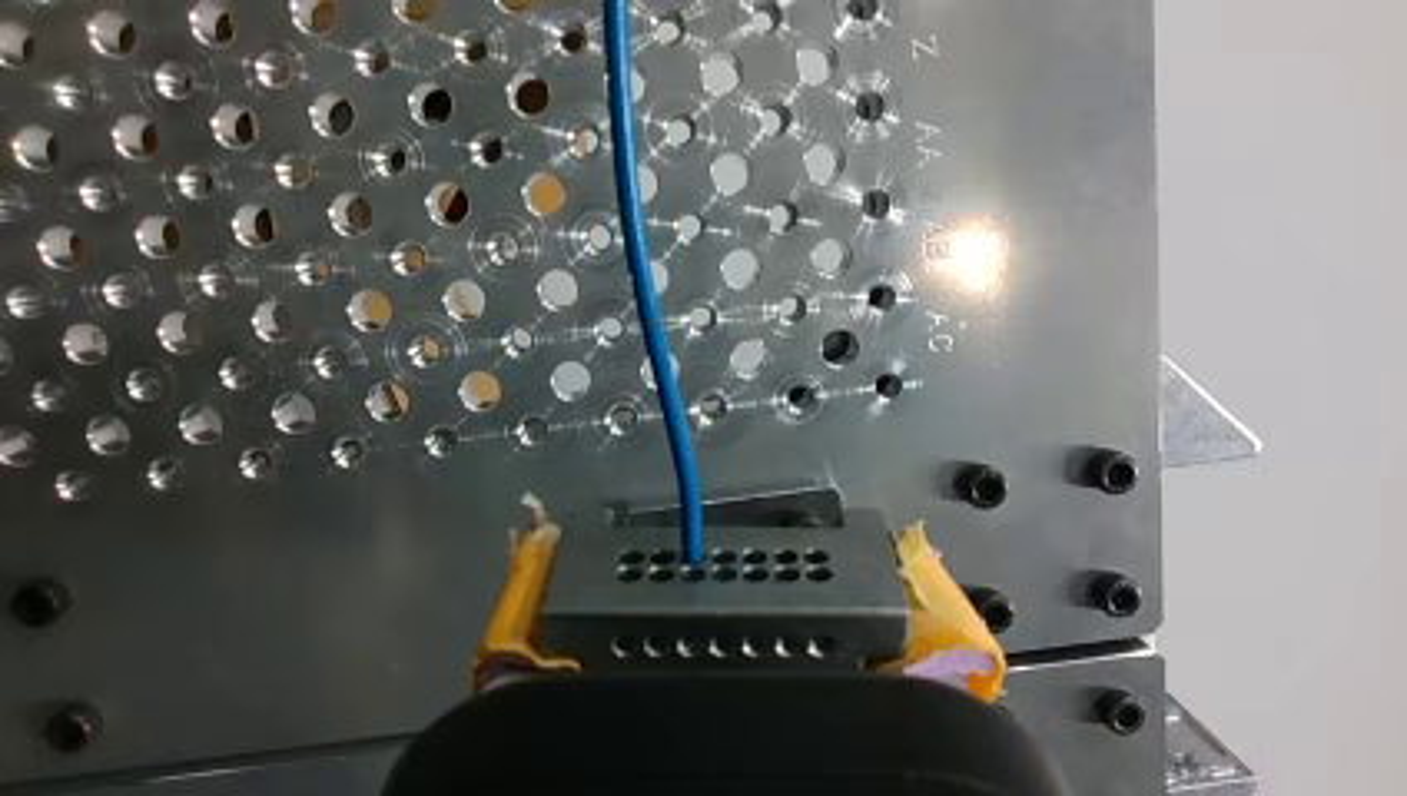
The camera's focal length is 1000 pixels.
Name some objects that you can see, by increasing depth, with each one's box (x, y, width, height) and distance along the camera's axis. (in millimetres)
- black bolt: [10, 577, 63, 53]; 220 mm
- black bolt: [43, 703, 60, 50]; 227 mm
- black bolt: [956, 464, 53, 47]; 229 mm
- black bolt: [1085, 451, 53, 43]; 230 mm
- black bolt: [966, 587, 49, 46]; 236 mm
- black bolt: [1088, 574, 54, 46]; 237 mm
- black bolt: [1095, 690, 50, 46]; 241 mm

